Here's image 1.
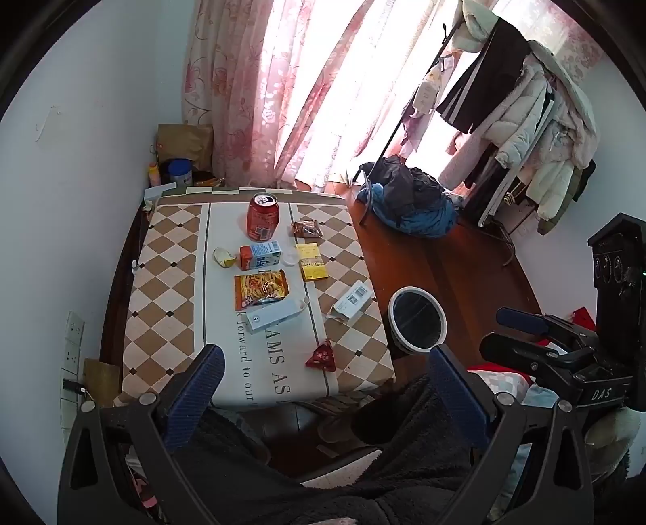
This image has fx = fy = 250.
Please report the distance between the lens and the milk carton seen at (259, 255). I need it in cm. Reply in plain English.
About 50.5 cm.

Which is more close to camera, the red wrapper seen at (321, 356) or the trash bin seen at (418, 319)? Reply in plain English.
It looks like the red wrapper is nearer.

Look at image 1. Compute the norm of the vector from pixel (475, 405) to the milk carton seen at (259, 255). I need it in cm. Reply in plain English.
Approximately 48.8 cm.

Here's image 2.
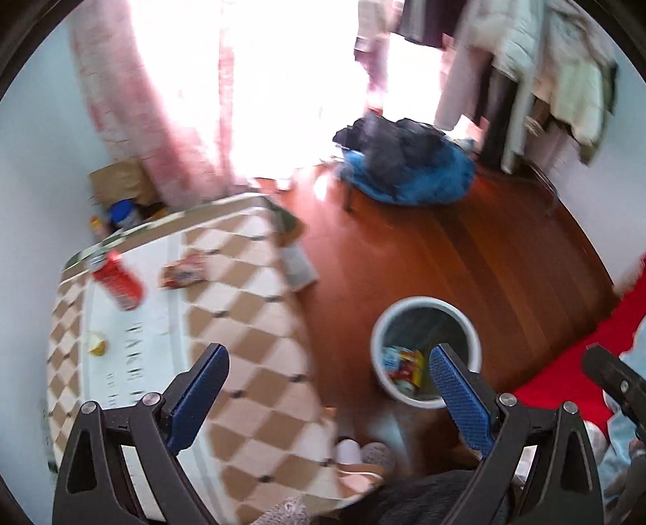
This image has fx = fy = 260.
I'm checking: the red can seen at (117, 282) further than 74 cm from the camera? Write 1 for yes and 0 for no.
0

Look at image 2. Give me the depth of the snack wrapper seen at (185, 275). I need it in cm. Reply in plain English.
Depth: 37.2 cm.

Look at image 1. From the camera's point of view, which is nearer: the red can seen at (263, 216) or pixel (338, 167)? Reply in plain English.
Looks like the red can seen at (263, 216).

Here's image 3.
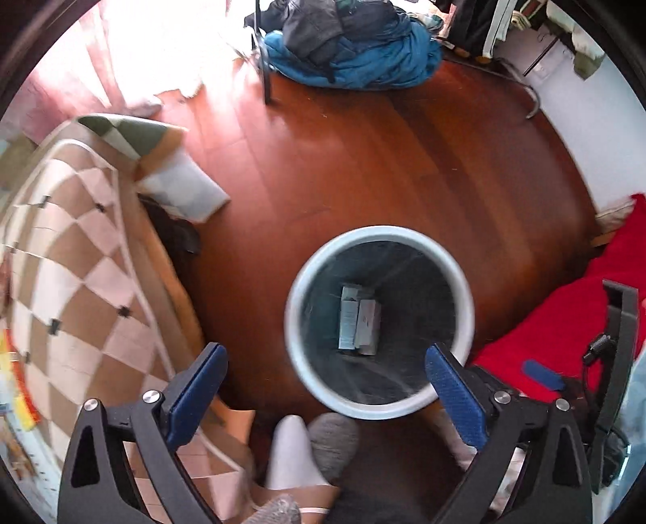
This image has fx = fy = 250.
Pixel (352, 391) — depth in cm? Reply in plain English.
Somewhere near 30.8 cm.

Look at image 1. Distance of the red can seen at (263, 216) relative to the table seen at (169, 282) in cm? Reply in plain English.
Just about 25.4 cm.

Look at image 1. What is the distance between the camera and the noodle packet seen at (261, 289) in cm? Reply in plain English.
Its depth is about 50.6 cm.

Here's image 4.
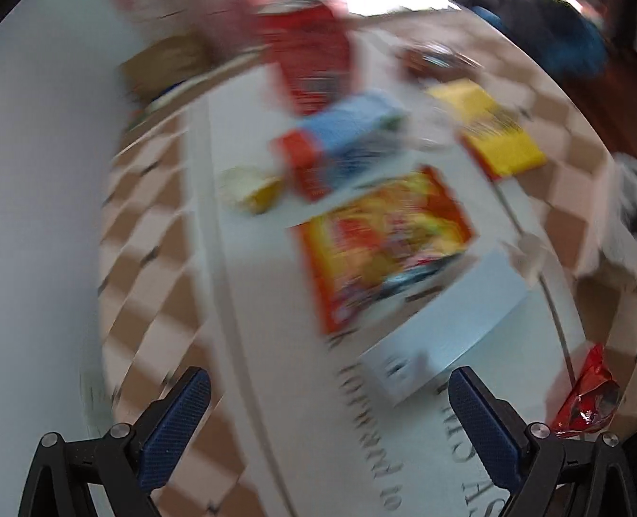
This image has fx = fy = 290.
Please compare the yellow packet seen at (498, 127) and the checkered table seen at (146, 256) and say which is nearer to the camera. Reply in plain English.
That's the yellow packet.

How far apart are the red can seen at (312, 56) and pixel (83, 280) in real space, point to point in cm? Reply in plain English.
About 66.3 cm apart.

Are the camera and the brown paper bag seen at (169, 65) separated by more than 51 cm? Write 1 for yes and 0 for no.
1

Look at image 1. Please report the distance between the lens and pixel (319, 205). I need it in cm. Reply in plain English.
That's 70.9 cm.

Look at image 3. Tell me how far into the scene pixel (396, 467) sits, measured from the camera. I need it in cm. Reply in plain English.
I'd estimate 50.1 cm.

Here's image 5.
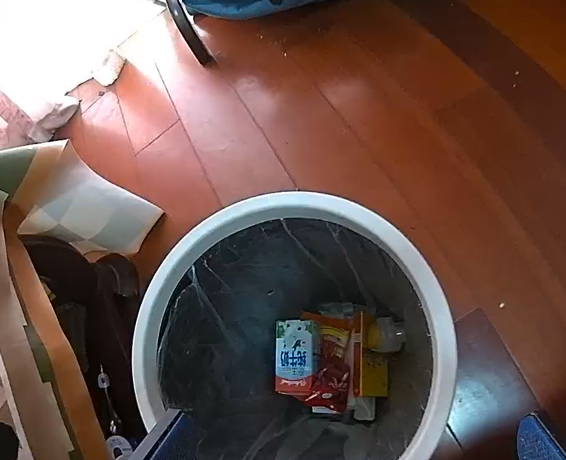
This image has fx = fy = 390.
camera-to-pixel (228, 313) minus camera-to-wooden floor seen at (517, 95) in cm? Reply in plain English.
Depth difference is -15.7 cm.

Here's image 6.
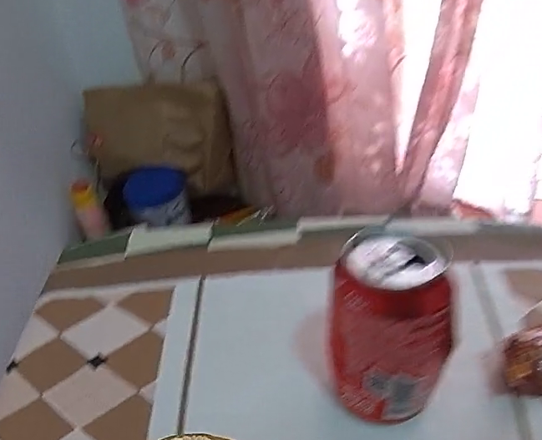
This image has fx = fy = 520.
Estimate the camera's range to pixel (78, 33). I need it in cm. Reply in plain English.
I'd say 104.4 cm.

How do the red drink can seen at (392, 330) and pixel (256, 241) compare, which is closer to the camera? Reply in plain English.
Looks like the red drink can seen at (392, 330).

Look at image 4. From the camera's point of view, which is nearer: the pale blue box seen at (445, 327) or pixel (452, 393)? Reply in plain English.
pixel (452, 393)

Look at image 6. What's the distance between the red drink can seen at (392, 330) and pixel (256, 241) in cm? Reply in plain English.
My estimate is 22.1 cm.

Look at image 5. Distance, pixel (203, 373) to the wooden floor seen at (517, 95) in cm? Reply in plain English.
Around 61.7 cm, point to point.

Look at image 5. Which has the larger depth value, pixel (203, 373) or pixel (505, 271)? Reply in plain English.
The more distant is pixel (505, 271).

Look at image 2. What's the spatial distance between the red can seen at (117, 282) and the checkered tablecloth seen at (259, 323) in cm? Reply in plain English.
Looks like 23.8 cm.

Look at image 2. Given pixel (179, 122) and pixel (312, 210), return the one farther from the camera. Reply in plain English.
Pixel (312, 210), it's more distant.

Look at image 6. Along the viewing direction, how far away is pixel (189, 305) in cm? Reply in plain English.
Pixel (189, 305) sits about 41.5 cm away.

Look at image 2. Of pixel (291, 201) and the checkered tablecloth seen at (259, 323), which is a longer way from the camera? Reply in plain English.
Pixel (291, 201) lies farther out.

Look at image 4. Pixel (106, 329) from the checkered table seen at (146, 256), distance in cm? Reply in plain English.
Straight line: 8.8 cm.

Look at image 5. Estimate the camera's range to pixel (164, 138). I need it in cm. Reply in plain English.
The camera is 75.7 cm from pixel (164, 138).

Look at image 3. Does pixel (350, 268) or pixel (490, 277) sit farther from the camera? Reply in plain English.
It would be pixel (490, 277).

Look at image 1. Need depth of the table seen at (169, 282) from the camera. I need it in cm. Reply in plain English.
Around 45.9 cm.

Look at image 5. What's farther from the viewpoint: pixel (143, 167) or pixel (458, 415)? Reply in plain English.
Pixel (143, 167) lies farther out.

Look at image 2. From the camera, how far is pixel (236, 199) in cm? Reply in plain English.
It's roughly 48.9 cm from the lens.

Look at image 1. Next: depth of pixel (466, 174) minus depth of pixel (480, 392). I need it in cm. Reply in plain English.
103.6 cm behind.

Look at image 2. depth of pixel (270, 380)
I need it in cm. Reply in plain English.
I'd say 30.2 cm.

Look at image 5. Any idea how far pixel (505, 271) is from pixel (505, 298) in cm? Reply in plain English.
approx 3.8 cm

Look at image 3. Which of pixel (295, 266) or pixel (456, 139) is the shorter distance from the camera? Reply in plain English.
Pretty sure it's pixel (295, 266).

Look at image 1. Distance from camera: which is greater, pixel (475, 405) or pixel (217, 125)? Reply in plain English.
Pixel (217, 125) is farther.

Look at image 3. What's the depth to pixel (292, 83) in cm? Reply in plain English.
Looks like 64.9 cm.

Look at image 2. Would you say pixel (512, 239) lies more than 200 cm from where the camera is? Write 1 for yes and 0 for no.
0

